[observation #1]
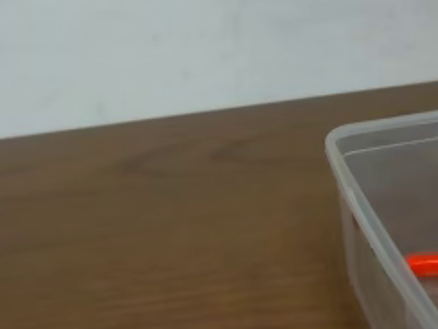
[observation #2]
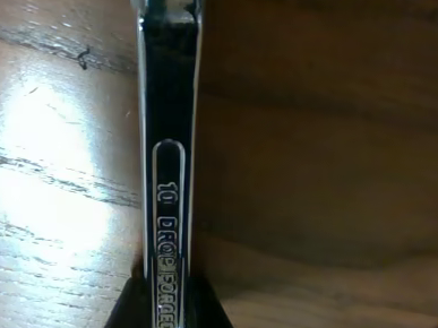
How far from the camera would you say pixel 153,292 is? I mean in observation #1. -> Roughly 38.3 centimeters.
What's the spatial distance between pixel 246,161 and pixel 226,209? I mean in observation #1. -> Roughly 7.6 centimeters.
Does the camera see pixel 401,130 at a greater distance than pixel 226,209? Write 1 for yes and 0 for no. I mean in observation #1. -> 0
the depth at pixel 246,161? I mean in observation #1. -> Roughly 51.9 centimeters.
